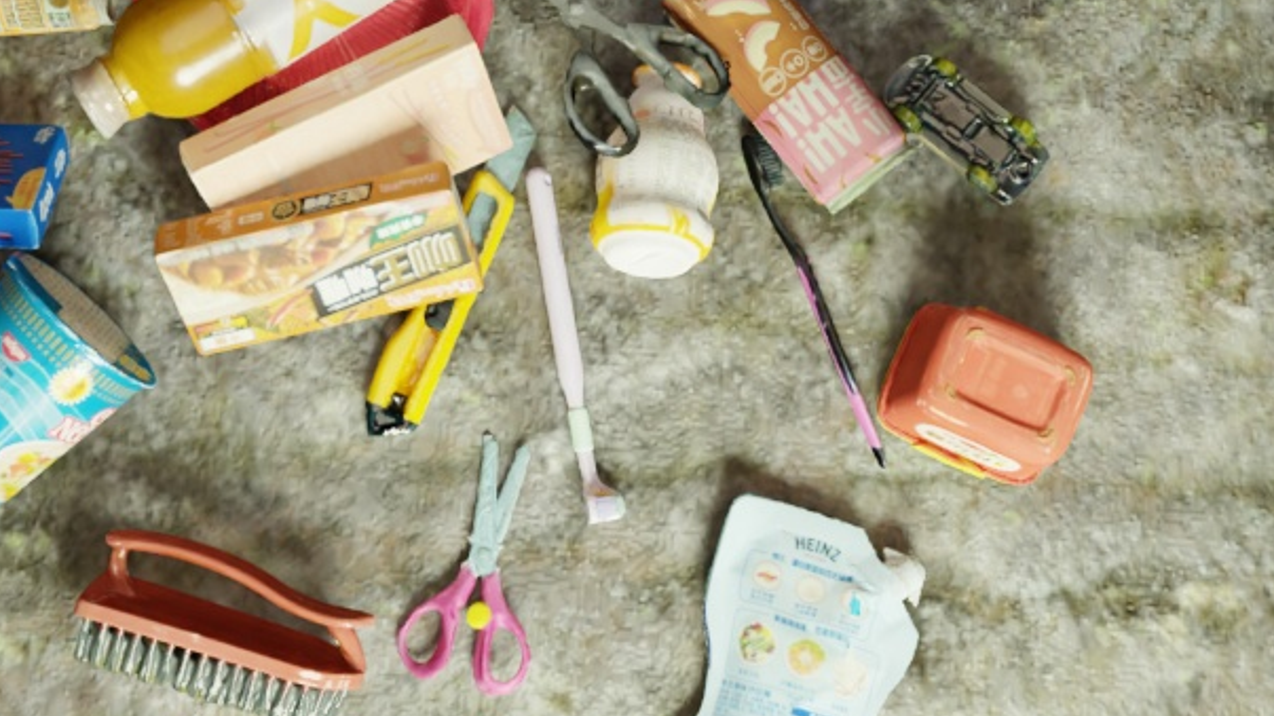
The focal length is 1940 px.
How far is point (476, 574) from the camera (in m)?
0.992
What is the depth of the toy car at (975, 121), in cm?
101.6
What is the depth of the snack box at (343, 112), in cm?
99.3
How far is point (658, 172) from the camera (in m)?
0.971
